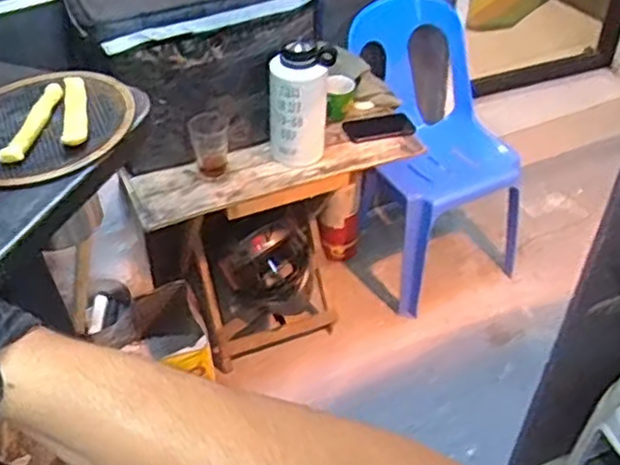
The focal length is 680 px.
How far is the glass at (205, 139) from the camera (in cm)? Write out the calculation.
Edge pixels: (204, 111), (218, 177)
Actual size ≈ 15.1 cm
Size in the image = sqrt((218 - 204)^2 + (177 - 111)^2) = 67 px
Depth = focal length * actual size / size in the image = 680 * 15.1 / 67 = 153.3 cm
